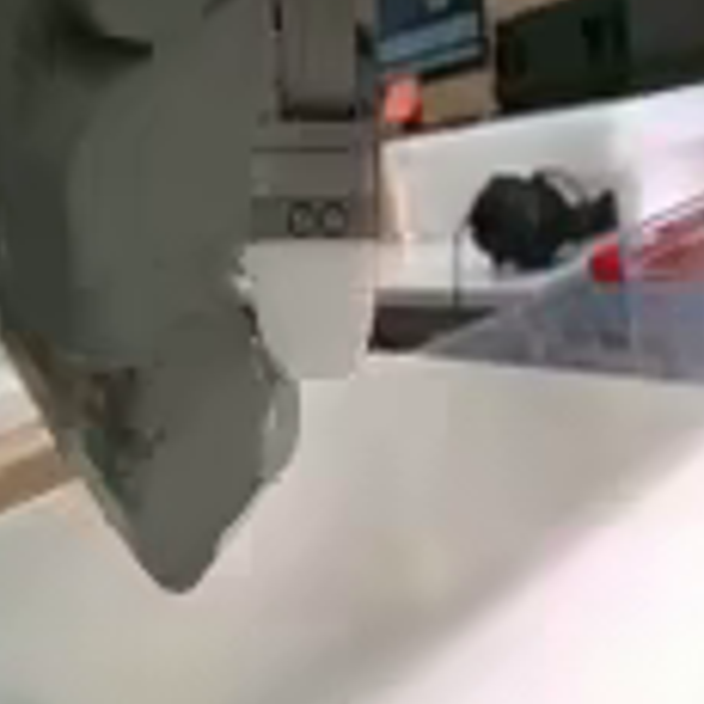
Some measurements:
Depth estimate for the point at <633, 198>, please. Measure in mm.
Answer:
The point at <633, 198> has a depth from the camera of 1113 millimeters.
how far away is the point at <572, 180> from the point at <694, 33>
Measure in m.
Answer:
The 3D distance between the point at <694, 33> and the point at <572, 180> comes to 0.275 meters.
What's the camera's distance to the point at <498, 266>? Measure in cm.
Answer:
Seen from the camera, the point at <498, 266> lies at a depth of 110.4 centimeters.
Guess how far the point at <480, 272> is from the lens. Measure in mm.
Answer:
Looking through the camera, the point at <480, 272> is about 1134 millimeters away.
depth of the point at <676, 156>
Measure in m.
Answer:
Looking through the camera, the point at <676, 156> is about 1.157 meters away.
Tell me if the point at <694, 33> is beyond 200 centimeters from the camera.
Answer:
no
